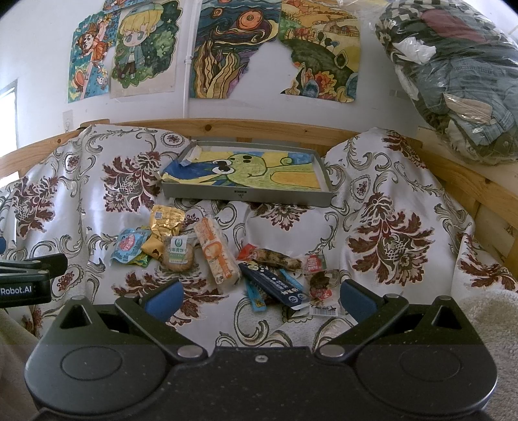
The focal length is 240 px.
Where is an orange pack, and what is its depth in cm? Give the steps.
Pixel: (217, 254)
Edges: (205, 258), (228, 247)
Size in the image = √((228 − 205)² + (258 − 247)²) = 25 px
Actual size ≈ 4.0 cm
Distance = focal length × actual size / size in the image = 240 × 4.0 / 25 = 38.4 cm
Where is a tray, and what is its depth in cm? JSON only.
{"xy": [246, 193], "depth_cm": 47.1}
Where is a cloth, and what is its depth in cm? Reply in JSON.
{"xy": [388, 201], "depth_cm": 38.7}
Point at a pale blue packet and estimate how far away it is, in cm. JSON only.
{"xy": [129, 246], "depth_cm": 37.3}
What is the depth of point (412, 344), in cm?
5.2
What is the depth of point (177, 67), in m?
0.629
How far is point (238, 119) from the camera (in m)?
0.656
